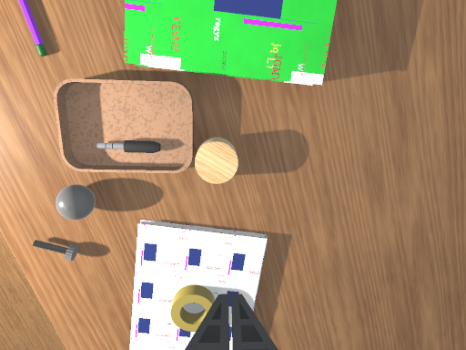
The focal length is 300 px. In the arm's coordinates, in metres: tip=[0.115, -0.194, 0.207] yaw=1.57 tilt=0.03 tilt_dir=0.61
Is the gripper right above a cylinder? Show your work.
Cylinder: at (216, 160)
Where the gripper would land: (224, 161)
Gap right in the picture: about -0.008 m
Gap up in the picture: about 0.001 m
Picture right, in the arm's axes = (cos(yaw), sin(yaw)) = (cos(1.57), sin(1.57)) = (0.001, 1.000)
Picture up, in the arm's axes = (-sin(yaw), cos(yaw)) = (-1.000, 0.001)
Move = gap right * picture right + gap up * picture up = -0.008 * (0.001, 1.000) + 0.001 * (-1.000, 0.001) = (-0.001, -0.008) m
New position = tip + move = (0.115, -0.194) + (-0.001, -0.008) = (0.114, -0.202) m
Distance to move = sqrt((-0.001)^2 + (-0.008)^2) = 0.008 m
Lined up (within 0.02 m)? 0.008 < 0.02, so yes
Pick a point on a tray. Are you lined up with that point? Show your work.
Tray: at (122, 122)
Where the gripper would land: (224, 161)
Gap right in the picture: about -0.111 m
Gap up in the picture: about 0.040 m
Picture right, in the arm's axes = (cos(yaw), sin(yaw)) = (cos(1.57), sin(1.57)) = (0.001, 1.000)
Picture up, in the arm's axes = (-sin(yaw), cos(yaw)) = (-1.000, 0.001)
Move = gap right * picture right + gap up * picture up = -0.111 * (0.001, 1.000) + 0.040 * (-1.000, 0.001) = (-0.040, -0.111) m
New position = tip + move = (0.115, -0.194) + (-0.040, -0.111) = (0.075, -0.305) m
Distance to move = sqrt((-0.040)^2 + (-0.111)^2) = 0.118 m
Lined up (within 0.02 m)? 0.118 >= 0.02, so no
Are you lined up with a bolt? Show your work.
Bolt: at (68, 251)
Where the gripper would land: (224, 161)
Gap right in the picture: about -0.186 m
Gap up in the picture: about -0.108 m
Picture right, in the arm's axes = (cos(yaw), sin(yaw)) = (cos(1.57), sin(1.57)) = (0.001, 1.000)
Picture up, in the arm's axes = (-sin(yaw), cos(yaw)) = (-1.000, 0.001)
Move = gap right * picture right + gap up * picture up = -0.186 * (0.001, 1.000) + (-0.108) * (-1.000, 0.001) = (0.108, -0.186) m
New position = tip + move = (0.115, -0.194) + (0.108, -0.186) = (0.223, -0.380) m
Distance to move = sqrt(0.108^2 + (-0.186)^2) = 0.215 m
Lined up (within 0.02 m)? 0.215 >= 0.02, so no
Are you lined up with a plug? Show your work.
Plug: at (133, 146)
Where the gripper would land: (224, 161)
Gap right in the picture: about -0.098 m
Gap up in the picture: about 0.015 m
Picture right, in the arm's axes = (cos(yaw), sin(yaw)) = (cos(1.57), sin(1.57)) = (0.001, 1.000)
Picture up, in the arm's axes = (-sin(yaw), cos(yaw)) = (-1.000, 0.001)
Move = gap right * picture right + gap up * picture up = -0.098 * (0.001, 1.000) + 0.015 * (-1.000, 0.001) = (-0.015, -0.098) m
New position = tip + move = (0.115, -0.194) + (-0.015, -0.098) = (0.100, -0.292) m
Distance to move = sqrt((-0.015)^2 + (-0.098)^2) = 0.099 m
Lined up (within 0.02 m)? 0.099 >= 0.02, so no
